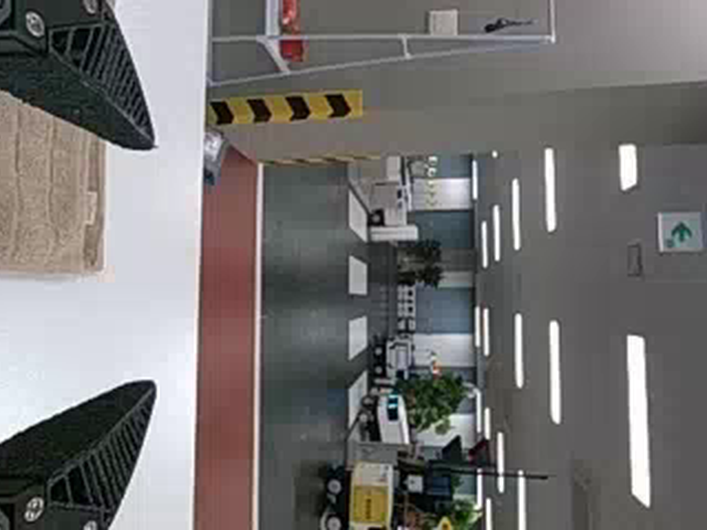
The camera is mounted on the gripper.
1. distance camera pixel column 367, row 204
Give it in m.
~8.689 m.
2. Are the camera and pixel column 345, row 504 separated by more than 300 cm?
Yes.
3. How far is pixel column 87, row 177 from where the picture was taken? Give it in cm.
~37.8 cm.
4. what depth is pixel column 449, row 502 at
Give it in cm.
~1145.9 cm.
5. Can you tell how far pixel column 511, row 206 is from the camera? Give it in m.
~9.431 m.
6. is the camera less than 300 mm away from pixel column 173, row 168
No.
